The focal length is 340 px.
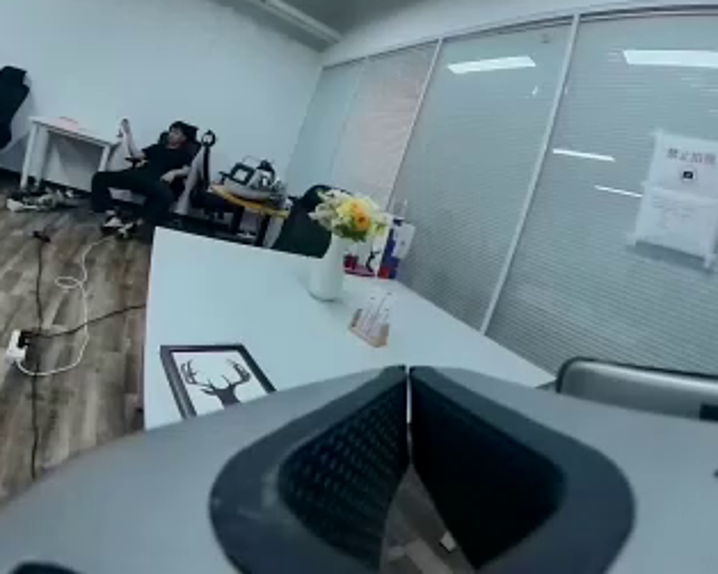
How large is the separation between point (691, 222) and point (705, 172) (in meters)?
0.21

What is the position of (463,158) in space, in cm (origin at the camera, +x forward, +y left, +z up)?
(190.5, -62.5, 75.8)

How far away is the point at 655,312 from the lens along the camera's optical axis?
1090mm

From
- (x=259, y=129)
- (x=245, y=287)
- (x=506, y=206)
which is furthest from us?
(x=259, y=129)

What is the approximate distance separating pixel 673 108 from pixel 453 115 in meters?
1.31

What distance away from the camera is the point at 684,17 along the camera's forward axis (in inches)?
31.88

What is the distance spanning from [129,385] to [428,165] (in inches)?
81.84

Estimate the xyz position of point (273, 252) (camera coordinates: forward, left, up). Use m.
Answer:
(1.410, 0.351, 0.132)

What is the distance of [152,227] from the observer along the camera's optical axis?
123.61 inches

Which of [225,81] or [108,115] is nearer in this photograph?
[108,115]

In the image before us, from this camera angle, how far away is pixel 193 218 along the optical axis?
4.04 metres

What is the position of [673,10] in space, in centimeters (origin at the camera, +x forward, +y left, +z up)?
(83.6, -143.4, 117.8)

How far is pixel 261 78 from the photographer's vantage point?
12.171 ft

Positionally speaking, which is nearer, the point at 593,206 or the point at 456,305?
the point at 593,206

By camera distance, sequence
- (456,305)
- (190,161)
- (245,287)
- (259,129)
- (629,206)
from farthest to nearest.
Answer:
(259,129), (190,161), (456,305), (629,206), (245,287)

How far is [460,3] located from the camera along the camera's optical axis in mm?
1941

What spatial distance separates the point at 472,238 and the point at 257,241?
220.4cm

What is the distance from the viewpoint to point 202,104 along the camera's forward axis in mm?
3528

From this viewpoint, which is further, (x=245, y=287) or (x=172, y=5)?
(x=172, y=5)

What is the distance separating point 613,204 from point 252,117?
13.118 feet

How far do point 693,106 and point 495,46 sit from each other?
127.6 centimetres

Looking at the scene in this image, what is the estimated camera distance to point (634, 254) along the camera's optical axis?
3.774 ft

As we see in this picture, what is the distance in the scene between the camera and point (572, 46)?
1281 millimetres
